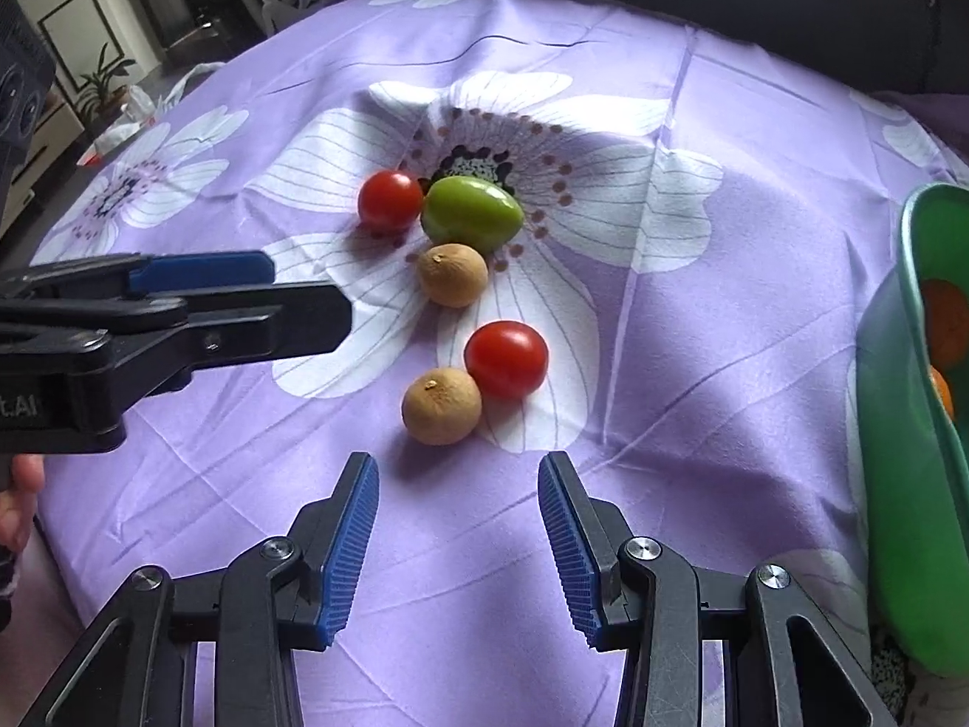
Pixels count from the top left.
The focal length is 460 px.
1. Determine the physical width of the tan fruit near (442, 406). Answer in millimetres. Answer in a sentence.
I'd estimate 26 mm.
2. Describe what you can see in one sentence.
Several small red, green and tan fruits lie on a purple cloth with a white flower print, with black gripper jaws in front of and to the left of them and a green container on the right.
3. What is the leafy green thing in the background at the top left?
A potted plant
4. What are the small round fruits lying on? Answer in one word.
Cloth
